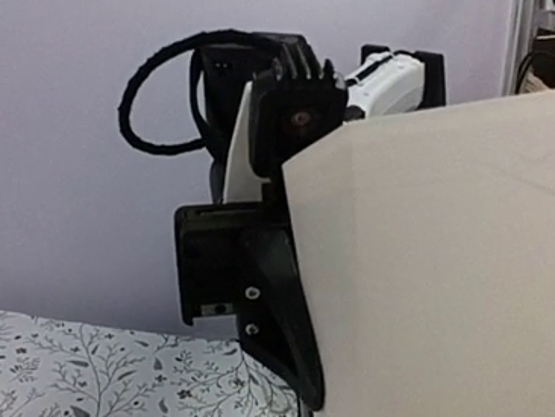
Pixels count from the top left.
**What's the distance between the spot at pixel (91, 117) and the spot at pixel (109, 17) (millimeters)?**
From the spot at pixel (91, 117) to the spot at pixel (109, 17) it is 152 mm.

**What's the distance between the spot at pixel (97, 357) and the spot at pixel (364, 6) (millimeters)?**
From the spot at pixel (97, 357) to the spot at pixel (364, 6) it is 623 mm.

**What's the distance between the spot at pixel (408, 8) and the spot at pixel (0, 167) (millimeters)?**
From the spot at pixel (408, 8) to the spot at pixel (0, 167) it is 678 mm.

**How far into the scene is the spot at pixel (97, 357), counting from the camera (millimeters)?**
From the lens, the spot at pixel (97, 357) is about 672 mm away.

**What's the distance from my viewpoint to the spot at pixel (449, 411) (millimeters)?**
The picture puts the spot at pixel (449, 411) at a depth of 109 mm.

